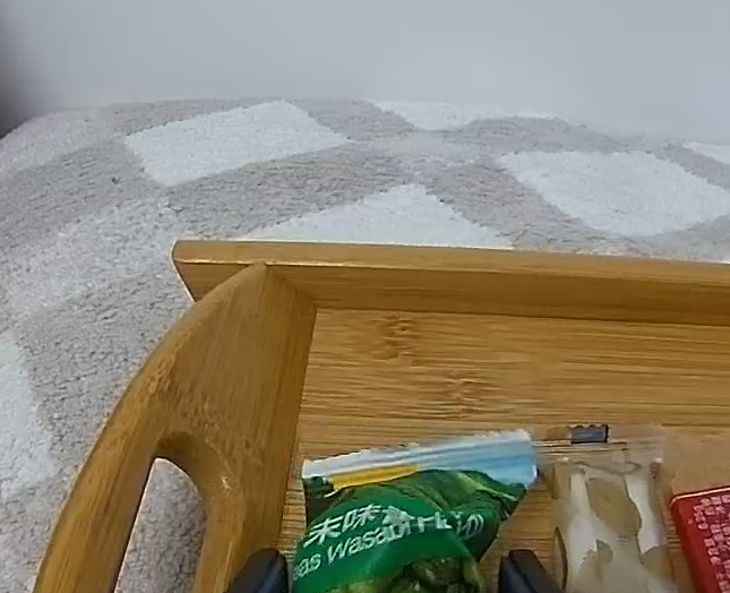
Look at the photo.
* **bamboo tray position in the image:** (516, 285)
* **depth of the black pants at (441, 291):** No black pants in view.
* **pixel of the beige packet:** (612, 529)
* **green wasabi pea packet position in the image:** (392, 591)
